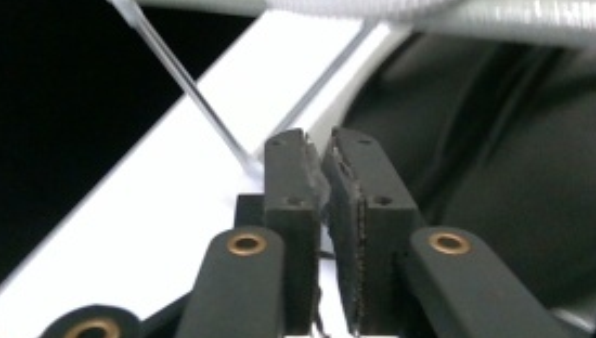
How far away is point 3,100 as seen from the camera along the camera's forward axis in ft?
3.283

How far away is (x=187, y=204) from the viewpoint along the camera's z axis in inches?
16.52

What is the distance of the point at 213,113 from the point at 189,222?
102 millimetres

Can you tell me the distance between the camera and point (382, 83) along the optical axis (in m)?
0.350

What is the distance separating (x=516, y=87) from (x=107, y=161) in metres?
1.098

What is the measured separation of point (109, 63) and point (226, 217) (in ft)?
2.880

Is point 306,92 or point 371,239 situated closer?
point 371,239

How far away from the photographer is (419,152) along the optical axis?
0.301 metres

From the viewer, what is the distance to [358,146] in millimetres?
102

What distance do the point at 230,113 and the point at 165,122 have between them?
0.303 feet

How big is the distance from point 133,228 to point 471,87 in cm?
31.3

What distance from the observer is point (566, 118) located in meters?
0.272

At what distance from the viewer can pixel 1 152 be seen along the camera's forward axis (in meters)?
1.034

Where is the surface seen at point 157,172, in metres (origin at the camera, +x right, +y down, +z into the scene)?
(-0.143, 0.003, 0.472)

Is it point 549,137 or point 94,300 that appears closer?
point 549,137

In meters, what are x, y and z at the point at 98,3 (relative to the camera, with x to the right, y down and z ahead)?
(-0.463, -0.385, 1.049)

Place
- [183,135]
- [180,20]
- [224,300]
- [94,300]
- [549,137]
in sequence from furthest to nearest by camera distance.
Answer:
[180,20], [183,135], [94,300], [549,137], [224,300]

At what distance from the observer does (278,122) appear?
1.421ft

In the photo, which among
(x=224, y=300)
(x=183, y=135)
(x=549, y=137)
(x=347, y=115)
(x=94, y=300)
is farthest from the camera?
(x=183, y=135)

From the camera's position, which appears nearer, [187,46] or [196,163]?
[196,163]

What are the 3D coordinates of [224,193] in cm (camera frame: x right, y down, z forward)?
(-6.4, 2.1, 40.8)

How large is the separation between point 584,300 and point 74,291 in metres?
0.382

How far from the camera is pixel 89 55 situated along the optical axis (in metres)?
1.078
